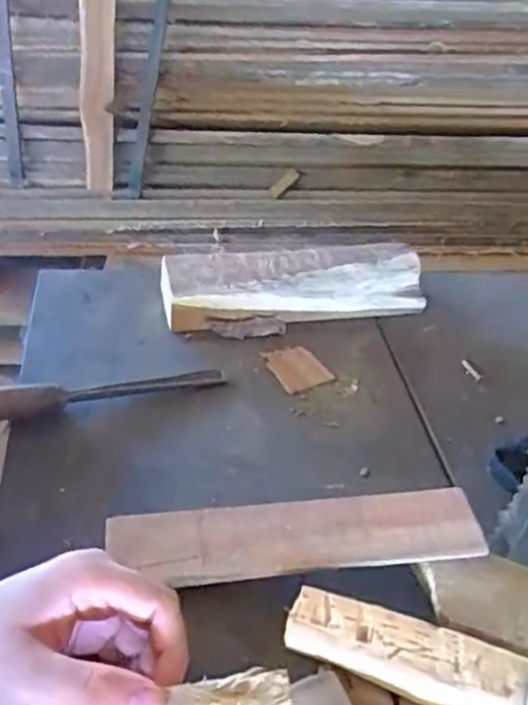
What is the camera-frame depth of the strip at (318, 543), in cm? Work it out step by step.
Opposite edges: (106, 553), (478, 522)
Real size across the view ≈ 23.5 cm
Apparent size = √((478 - 106)² + (553 - 522)²) = 373 px
Focal length ≈ 650 px
Depth = focal length · real size / apparent size = 650 · 23.5 / 373 = 41.0 cm
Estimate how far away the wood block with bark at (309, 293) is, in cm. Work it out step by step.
Opposite edges: (161, 295), (420, 273)
Real size across the view ≈ 24.9 cm
Apparent size = √((420 - 161)² + (295 - 273)²) = 260 px
Depth = focal length · real size / apparent size = 650 · 24.9 / 260 = 62.2 cm
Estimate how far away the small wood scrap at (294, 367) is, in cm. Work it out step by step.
Opposite edges: (261, 354), (335, 379)
Real size across the view ≈ 6.8 cm
Apparent size = √((335 - 261)² + (379 - 354)²) = 78 px
Depth = focal length · real size / apparent size = 650 · 6.8 / 78 = 56.7 cm
